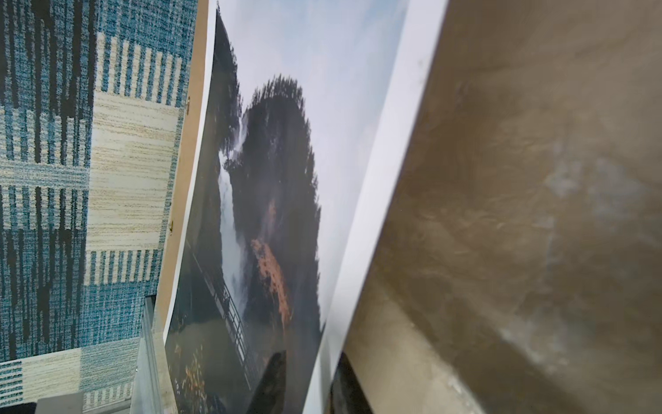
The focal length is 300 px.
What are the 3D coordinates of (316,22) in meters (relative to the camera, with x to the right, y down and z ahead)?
(-0.007, -0.076, 0.130)

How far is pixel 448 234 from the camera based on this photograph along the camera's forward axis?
101 mm

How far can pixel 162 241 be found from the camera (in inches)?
21.24

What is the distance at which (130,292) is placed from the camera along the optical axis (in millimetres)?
550

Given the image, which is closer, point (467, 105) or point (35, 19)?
point (467, 105)

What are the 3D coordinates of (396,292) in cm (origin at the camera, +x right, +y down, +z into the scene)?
(2.4, 3.0, 11.6)

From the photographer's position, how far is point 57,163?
1.289ft

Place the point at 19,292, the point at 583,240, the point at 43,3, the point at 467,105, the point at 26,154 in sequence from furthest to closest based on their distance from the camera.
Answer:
the point at 19,292, the point at 26,154, the point at 43,3, the point at 467,105, the point at 583,240

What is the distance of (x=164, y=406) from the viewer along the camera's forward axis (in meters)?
0.41

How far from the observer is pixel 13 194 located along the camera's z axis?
380mm

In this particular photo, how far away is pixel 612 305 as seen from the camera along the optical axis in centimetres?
7.2

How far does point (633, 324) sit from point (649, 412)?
0.02 m

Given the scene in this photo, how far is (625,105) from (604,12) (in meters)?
0.02

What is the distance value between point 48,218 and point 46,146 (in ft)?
0.36

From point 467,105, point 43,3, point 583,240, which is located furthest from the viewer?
point 43,3

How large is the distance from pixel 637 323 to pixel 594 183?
0.03 metres

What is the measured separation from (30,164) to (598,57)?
56.4cm

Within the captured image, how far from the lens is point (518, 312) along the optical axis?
86mm

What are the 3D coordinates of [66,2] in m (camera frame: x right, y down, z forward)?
(-0.317, -0.228, 0.326)

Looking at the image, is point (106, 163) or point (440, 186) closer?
point (440, 186)

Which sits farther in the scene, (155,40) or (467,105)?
(155,40)

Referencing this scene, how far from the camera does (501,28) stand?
89 mm

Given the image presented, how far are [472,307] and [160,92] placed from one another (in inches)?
19.11
